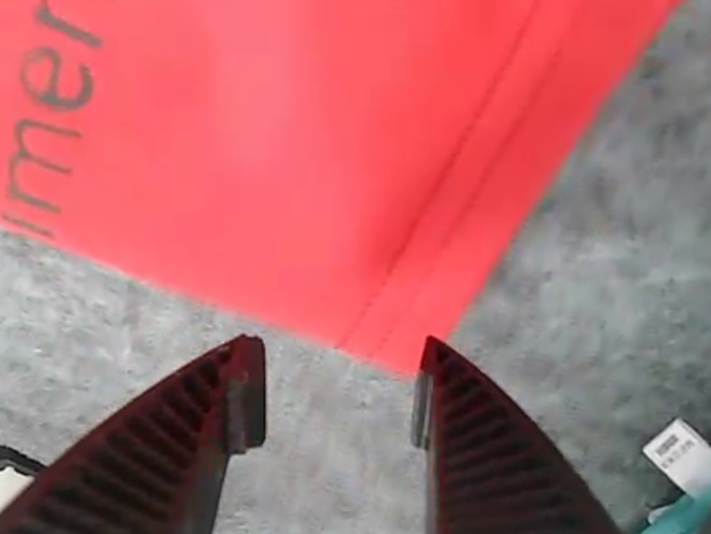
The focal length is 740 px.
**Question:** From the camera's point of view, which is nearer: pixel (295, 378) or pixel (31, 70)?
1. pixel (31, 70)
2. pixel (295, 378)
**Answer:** 1

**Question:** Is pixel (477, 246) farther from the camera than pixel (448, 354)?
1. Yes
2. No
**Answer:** 1

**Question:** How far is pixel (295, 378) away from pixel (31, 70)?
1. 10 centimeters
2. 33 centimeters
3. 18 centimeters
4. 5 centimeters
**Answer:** 1

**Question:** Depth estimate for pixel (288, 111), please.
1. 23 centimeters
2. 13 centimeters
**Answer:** 2

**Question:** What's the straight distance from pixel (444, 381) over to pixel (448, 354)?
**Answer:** 1 centimeter.

